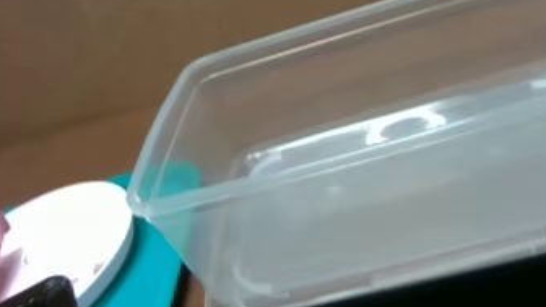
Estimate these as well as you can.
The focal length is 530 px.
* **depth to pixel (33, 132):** 73.7 centimetres
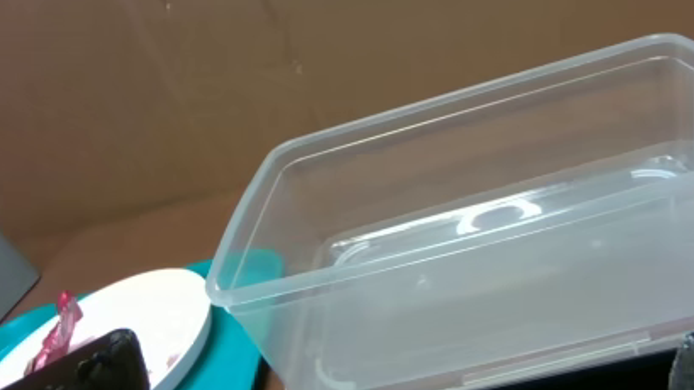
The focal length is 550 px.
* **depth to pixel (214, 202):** 67.8 centimetres
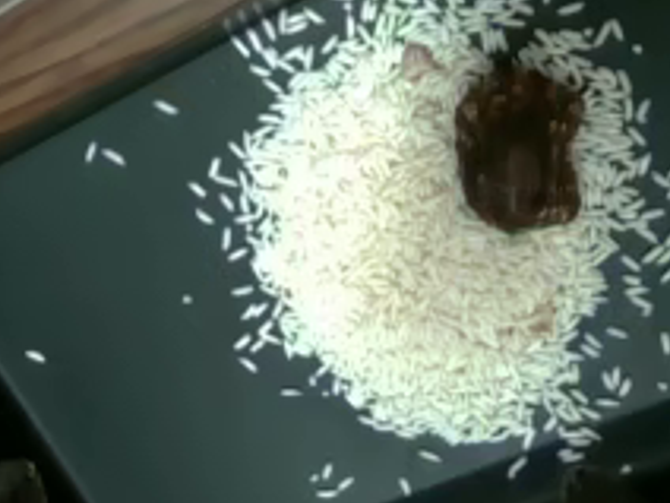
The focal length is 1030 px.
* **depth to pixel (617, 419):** 30.2 centimetres
